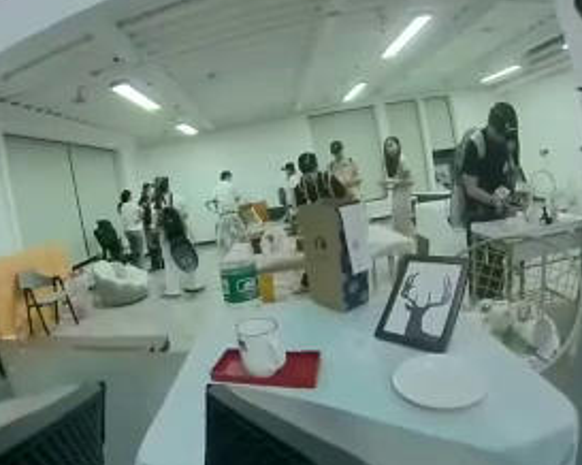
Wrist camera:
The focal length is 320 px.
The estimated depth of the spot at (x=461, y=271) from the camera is 67.5 cm.
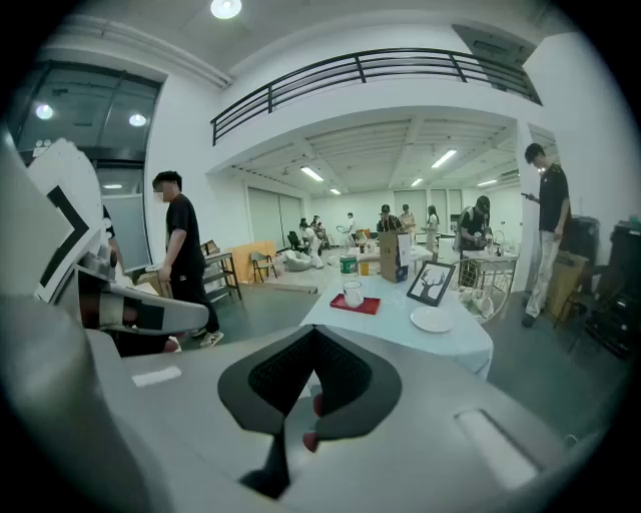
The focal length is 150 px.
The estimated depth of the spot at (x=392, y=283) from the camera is 78.4 cm.
